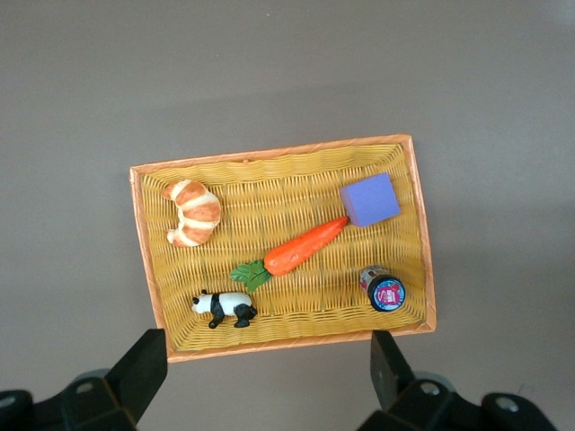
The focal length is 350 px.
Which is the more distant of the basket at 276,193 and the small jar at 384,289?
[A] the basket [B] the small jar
A
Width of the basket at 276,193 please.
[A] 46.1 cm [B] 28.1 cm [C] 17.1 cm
B
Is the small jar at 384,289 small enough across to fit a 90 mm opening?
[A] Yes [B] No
A
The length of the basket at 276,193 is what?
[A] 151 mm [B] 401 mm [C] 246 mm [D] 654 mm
B
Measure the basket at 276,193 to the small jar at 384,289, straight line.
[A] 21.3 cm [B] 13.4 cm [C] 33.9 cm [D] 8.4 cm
A
